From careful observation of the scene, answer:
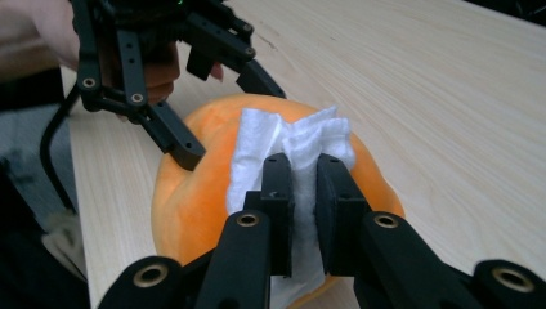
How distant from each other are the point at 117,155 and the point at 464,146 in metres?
0.318

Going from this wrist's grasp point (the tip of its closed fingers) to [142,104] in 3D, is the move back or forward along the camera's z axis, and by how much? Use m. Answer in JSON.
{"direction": "forward", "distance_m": 0.035}

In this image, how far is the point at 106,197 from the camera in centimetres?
23.1

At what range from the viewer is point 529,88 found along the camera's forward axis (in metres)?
0.299

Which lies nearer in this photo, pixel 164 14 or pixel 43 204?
pixel 164 14

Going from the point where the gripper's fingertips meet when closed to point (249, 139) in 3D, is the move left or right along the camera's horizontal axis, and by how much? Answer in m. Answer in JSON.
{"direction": "left", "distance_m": 0.018}

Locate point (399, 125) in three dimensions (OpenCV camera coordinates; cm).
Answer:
(12.3, -2.8, 27.1)

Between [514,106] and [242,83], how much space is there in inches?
10.96

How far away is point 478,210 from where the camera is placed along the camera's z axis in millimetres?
208

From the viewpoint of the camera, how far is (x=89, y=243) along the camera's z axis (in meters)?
0.204

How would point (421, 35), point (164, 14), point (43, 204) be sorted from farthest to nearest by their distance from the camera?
point (43, 204) → point (421, 35) → point (164, 14)

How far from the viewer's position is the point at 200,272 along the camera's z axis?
0.062 meters

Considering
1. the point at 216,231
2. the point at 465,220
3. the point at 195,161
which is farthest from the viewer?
the point at 465,220

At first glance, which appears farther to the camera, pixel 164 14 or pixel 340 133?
pixel 164 14

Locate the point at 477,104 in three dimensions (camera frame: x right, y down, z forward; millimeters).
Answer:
(210, -51, 285)

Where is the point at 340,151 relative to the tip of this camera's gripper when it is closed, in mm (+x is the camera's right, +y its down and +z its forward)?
(19, -8, 1)

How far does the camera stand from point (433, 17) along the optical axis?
42.1 centimetres

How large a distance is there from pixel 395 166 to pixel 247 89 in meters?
0.140

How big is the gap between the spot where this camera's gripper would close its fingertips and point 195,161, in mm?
61

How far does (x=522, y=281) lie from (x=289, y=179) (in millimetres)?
54

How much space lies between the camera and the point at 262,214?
2.72 inches

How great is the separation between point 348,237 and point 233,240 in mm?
31

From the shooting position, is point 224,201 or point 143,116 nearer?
point 224,201

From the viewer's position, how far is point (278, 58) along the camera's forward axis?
1.187 feet

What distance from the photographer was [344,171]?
3.41 inches

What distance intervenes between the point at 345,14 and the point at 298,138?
41.2 cm

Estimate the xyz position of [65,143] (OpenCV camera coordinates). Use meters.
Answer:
(-0.911, -0.047, 1.220)
